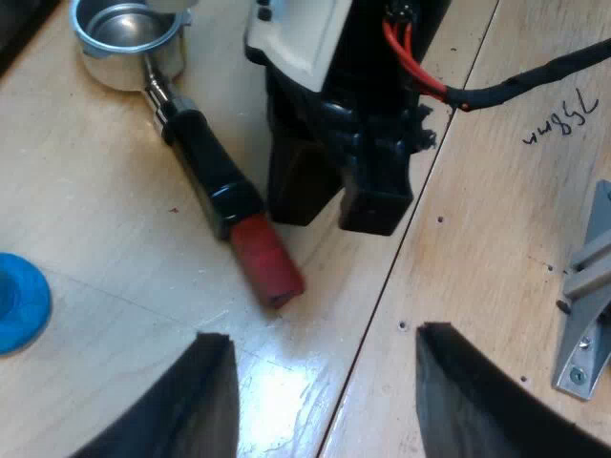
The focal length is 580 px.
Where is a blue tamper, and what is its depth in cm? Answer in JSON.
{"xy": [17, 301], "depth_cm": 27.2}
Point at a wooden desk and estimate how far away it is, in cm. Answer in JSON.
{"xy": [86, 200], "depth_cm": 31.6}
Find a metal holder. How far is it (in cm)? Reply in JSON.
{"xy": [191, 143], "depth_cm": 31.2}
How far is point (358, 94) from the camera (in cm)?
20.2
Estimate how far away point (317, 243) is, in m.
0.327
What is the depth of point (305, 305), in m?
0.312
